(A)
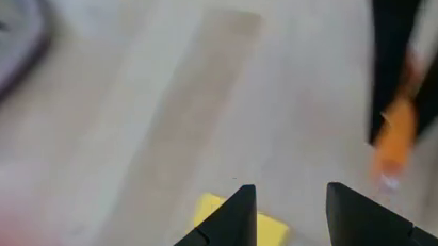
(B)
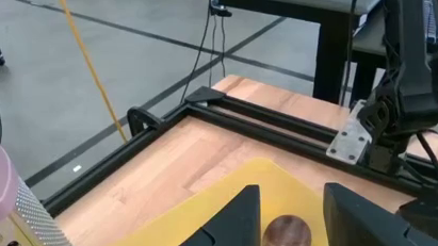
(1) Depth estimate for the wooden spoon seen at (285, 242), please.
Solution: 406 mm
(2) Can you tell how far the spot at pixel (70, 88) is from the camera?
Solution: 2473 mm
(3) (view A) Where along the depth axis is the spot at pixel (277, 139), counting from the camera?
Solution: 225 mm
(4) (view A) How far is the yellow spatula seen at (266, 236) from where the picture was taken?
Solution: 200 mm
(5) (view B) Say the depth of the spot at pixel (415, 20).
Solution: 406 mm
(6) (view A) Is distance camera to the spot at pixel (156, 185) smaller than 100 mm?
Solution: no
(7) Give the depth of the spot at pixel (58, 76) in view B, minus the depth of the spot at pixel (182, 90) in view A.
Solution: 2366 mm
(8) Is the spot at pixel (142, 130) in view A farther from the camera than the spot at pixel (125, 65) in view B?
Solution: no
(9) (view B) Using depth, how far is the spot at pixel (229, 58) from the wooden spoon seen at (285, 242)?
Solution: 2414 mm
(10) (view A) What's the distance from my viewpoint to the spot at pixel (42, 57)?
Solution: 313 mm
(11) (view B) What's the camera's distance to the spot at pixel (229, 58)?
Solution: 2731 mm
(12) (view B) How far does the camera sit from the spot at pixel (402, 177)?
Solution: 496 mm
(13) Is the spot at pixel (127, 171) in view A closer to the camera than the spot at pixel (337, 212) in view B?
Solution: no
